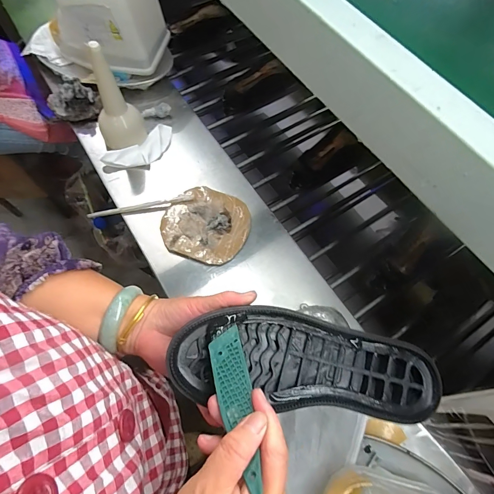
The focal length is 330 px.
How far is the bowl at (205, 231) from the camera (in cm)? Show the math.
Edge pixels: (165, 212), (246, 240)
Real span: about 15.9 cm
Apparent span = sqrt((246 - 165)^2 + (240 - 212)^2) = 86 px
Distance from the camera = focal length * real span / apparent span = 330 * 15.9 / 86 = 61.0 cm
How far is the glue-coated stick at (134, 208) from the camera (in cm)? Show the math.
Edge pixels: (88, 218), (193, 197)
Real span: about 19.9 cm
Apparent span = sqrt((193 - 88)^2 + (218 - 197)^2) = 107 px
Distance from the camera = focal length * real span / apparent span = 330 * 19.9 / 107 = 61.4 cm
